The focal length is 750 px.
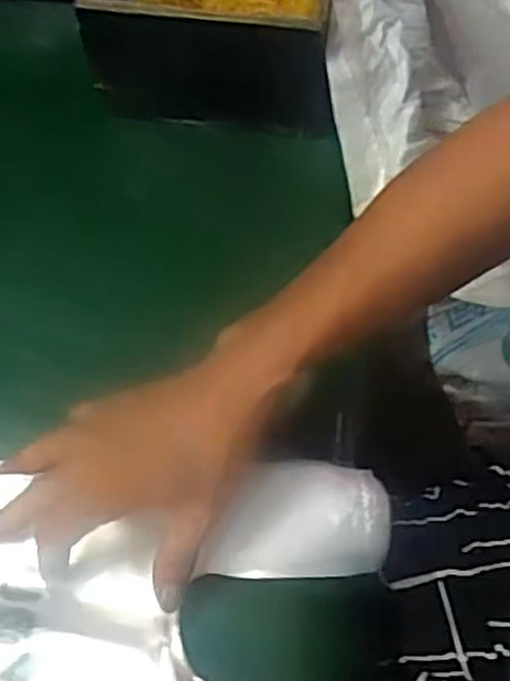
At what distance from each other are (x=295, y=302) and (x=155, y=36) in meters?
0.257

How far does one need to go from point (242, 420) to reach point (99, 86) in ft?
1.075

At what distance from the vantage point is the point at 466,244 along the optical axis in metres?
0.381

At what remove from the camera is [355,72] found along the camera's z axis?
52.4cm

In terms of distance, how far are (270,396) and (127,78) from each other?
31.5 cm

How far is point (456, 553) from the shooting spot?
0.499 m

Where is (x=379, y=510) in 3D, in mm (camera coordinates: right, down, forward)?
(71, 98, 421)

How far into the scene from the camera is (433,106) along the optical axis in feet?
1.999

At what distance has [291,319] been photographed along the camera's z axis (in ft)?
1.223

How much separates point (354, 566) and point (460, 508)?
125mm

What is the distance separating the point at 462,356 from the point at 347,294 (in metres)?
0.342

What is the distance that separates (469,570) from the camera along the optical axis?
19.41 inches

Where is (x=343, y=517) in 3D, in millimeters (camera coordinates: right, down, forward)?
(50, 101, 417)

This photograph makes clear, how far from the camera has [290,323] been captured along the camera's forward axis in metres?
0.372

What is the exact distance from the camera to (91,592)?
0.398m

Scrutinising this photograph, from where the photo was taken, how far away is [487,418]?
0.751 m

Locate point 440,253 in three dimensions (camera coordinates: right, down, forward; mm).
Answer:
(94, -43, 377)
